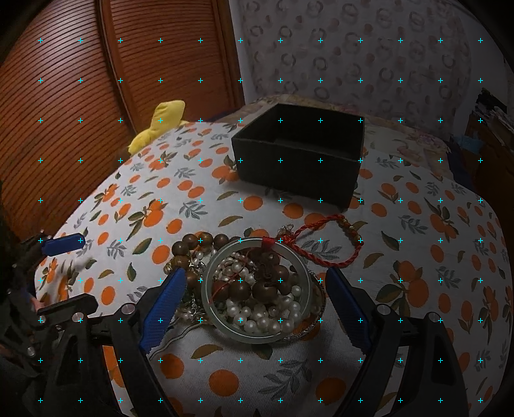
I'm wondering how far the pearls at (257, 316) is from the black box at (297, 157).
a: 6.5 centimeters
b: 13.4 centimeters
b
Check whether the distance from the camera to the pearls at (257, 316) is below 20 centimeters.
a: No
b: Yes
b
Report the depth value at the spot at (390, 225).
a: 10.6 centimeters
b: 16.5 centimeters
b
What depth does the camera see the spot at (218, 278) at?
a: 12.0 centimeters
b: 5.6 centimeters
a
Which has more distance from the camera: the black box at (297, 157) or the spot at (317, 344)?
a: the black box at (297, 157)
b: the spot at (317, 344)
a
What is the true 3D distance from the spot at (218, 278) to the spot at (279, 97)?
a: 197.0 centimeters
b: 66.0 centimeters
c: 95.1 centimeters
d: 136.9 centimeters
d
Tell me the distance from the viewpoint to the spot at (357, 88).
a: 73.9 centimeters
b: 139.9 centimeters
b
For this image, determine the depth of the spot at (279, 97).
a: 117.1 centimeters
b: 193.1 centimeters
a
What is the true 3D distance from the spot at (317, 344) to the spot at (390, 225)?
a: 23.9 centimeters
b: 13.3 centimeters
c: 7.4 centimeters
b
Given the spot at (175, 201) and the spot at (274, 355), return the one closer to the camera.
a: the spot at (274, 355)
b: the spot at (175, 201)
a
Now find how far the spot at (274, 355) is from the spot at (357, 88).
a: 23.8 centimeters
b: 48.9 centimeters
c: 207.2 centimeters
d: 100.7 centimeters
c
